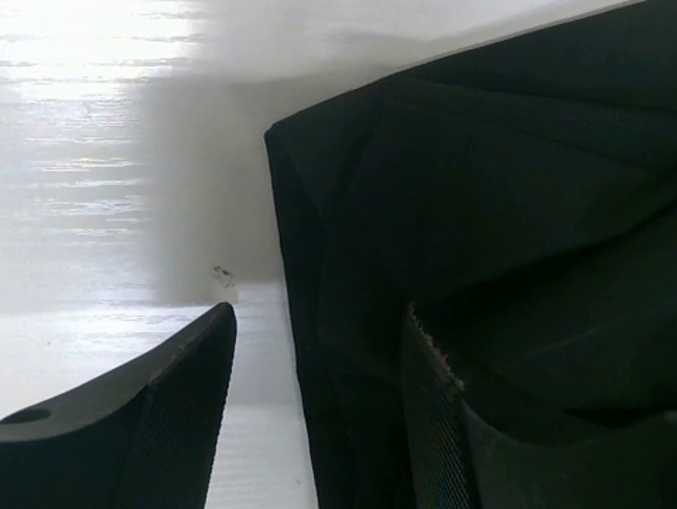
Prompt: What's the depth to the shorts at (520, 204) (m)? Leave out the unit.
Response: 0.153

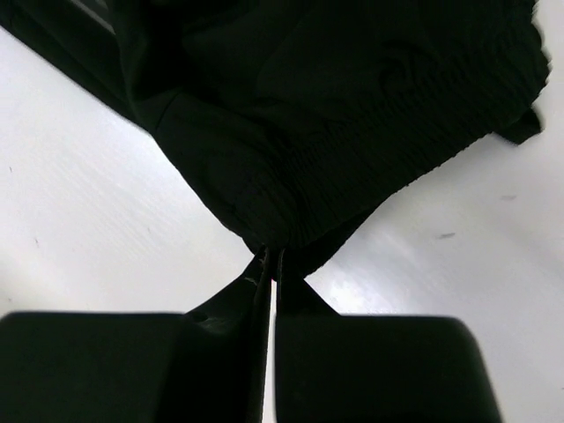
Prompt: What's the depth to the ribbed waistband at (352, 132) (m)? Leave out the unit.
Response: 0.157

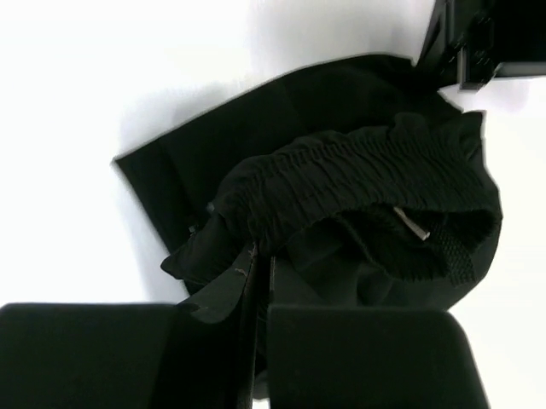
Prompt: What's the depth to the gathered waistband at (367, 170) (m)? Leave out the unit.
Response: 0.137

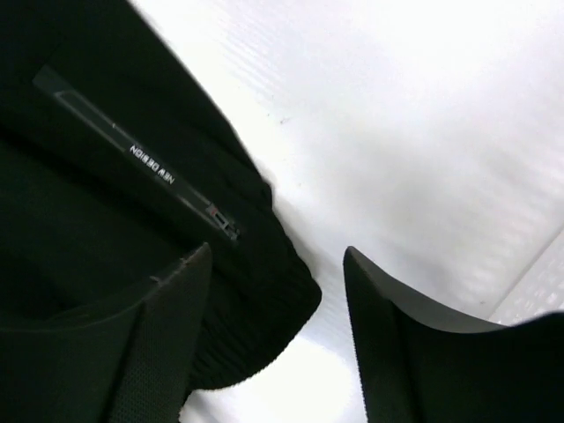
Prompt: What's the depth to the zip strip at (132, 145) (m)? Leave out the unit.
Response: 0.220

